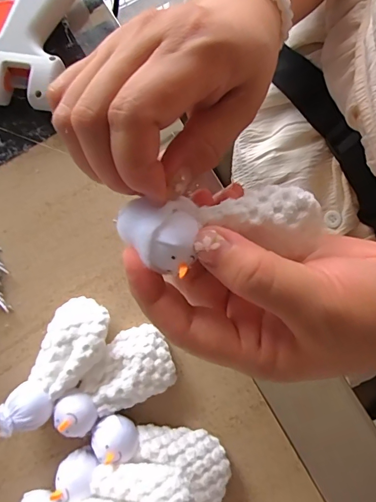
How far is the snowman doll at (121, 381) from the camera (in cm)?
23.6
